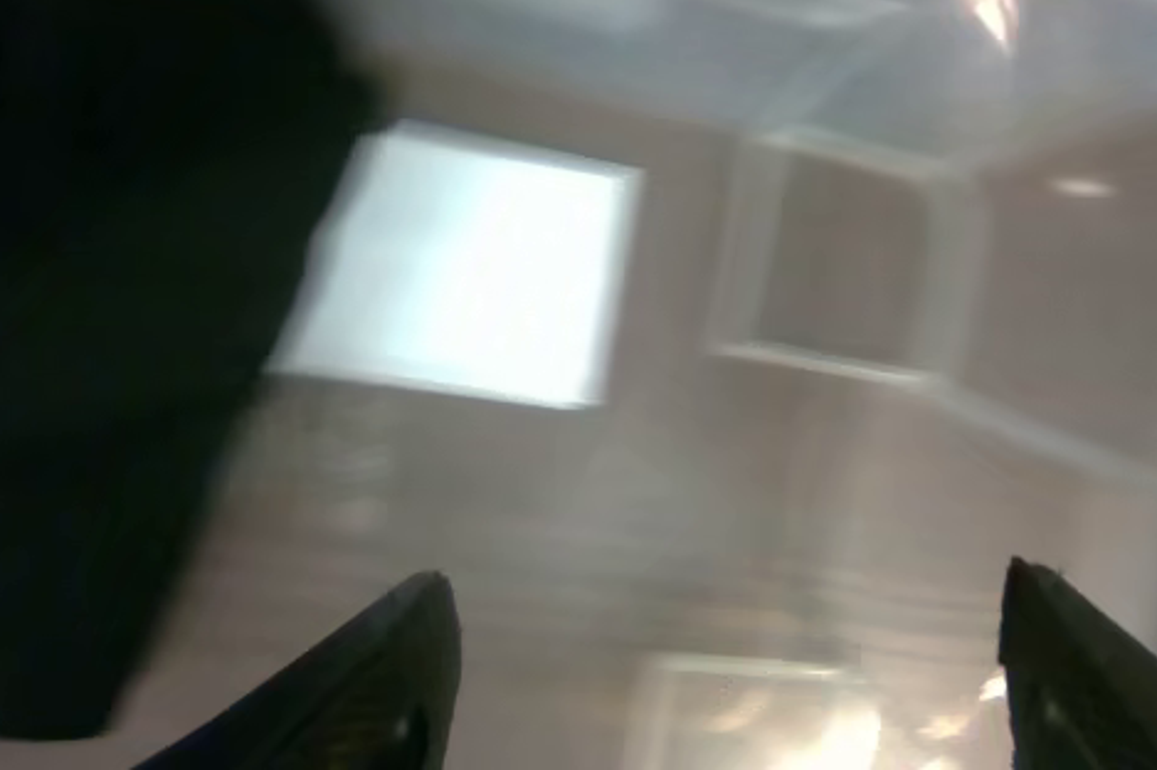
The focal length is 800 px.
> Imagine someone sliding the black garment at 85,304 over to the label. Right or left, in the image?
Right.
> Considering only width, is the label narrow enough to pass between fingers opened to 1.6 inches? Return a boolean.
False
